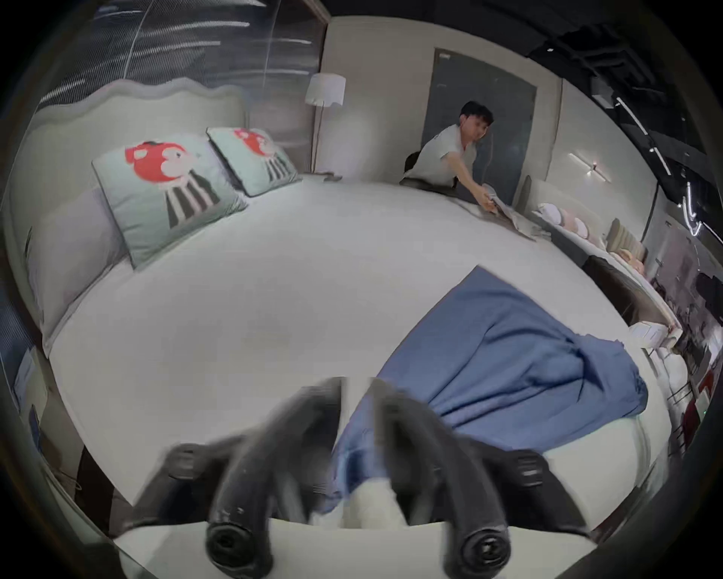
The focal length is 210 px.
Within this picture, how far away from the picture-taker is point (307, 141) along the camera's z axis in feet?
6.863

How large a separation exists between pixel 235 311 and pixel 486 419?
333 millimetres

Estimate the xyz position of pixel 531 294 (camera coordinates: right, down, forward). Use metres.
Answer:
(0.376, 0.013, 0.380)

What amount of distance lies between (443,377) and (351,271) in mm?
228

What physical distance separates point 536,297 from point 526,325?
0.152 meters

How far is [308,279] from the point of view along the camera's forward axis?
13.32 inches

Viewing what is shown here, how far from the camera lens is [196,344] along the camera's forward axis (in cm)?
21.0

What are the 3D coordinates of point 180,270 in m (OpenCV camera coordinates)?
(-0.351, -0.035, 0.315)

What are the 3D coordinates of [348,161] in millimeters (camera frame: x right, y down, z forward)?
(-169, -1568, 2345)

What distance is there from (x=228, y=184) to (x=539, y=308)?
0.874m

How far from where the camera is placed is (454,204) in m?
0.968

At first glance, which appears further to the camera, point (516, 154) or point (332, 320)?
point (516, 154)

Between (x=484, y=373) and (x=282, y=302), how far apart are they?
0.280 meters

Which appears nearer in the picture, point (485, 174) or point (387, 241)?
point (387, 241)

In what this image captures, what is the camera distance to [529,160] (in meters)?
1.959

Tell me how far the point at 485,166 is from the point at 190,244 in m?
3.071

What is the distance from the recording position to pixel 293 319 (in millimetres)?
267

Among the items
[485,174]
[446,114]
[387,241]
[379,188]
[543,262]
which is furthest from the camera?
[485,174]

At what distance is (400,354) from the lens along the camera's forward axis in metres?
0.235

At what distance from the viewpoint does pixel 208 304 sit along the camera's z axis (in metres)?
0.265

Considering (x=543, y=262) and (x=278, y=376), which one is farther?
(x=543, y=262)

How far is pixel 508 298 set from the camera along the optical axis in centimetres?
34.3

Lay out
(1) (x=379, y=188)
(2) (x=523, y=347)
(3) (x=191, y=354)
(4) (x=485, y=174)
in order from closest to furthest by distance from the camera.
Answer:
(3) (x=191, y=354)
(2) (x=523, y=347)
(1) (x=379, y=188)
(4) (x=485, y=174)
